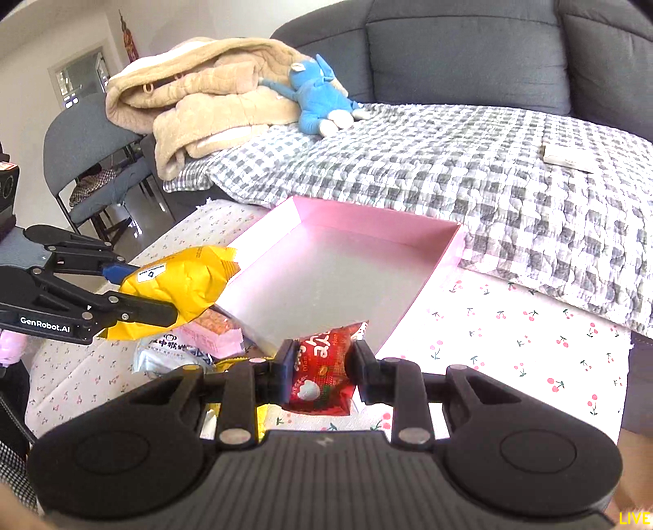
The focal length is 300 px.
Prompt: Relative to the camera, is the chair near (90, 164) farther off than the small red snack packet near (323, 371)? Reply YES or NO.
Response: YES.

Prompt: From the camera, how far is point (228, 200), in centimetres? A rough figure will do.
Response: 63cm.

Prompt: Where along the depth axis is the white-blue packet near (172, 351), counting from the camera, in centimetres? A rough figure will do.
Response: 28cm.

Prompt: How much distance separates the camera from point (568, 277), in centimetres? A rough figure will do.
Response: 22cm.

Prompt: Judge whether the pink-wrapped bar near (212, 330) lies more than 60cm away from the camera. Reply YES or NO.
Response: NO.

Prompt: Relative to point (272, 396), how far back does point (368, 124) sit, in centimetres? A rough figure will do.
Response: 54cm.

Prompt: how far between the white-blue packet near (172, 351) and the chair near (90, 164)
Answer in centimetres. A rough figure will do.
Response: 100cm.

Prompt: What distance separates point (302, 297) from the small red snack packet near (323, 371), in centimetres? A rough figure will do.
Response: 21cm.

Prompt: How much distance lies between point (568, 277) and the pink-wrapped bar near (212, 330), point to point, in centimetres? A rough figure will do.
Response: 33cm.

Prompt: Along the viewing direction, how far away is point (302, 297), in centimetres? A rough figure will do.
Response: 33cm.

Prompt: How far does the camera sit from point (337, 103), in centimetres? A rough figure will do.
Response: 70cm.

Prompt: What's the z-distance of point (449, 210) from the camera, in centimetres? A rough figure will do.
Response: 31cm.

